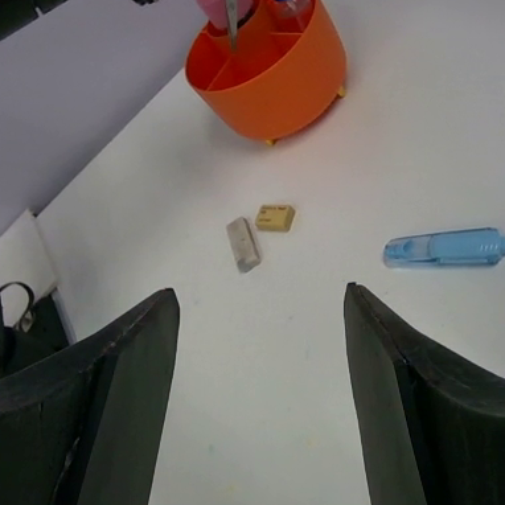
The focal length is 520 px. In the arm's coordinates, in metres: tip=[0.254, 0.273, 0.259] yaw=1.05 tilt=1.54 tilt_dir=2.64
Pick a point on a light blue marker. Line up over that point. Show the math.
Light blue marker: pixel (477, 247)
Where the gripper would land: (458, 475)
Gap right in the image ≈ 0.048 m
Gap up in the image ≈ 0.137 m
Image right, in the arm's axes = (cos(yaw), sin(yaw)) = (cos(1.05), sin(1.05)) = (0.498, 0.867)
Image up, in the arm's axes = (-sin(yaw), cos(yaw)) = (-0.867, 0.498)
Move = gap right × image right + gap up × image up = 0.048 × (0.498, 0.867) + 0.137 × (-0.867, 0.498) = (-0.095, 0.110) m
Goal = tip + move = (0.254, 0.273) + (-0.095, 0.110) = (0.159, 0.383) m
Length of the move = √((-0.095)² + 0.110²) = 0.145 m
Lined up before the move (within 0.02 m)? 0.145 ≥ 0.02, so no
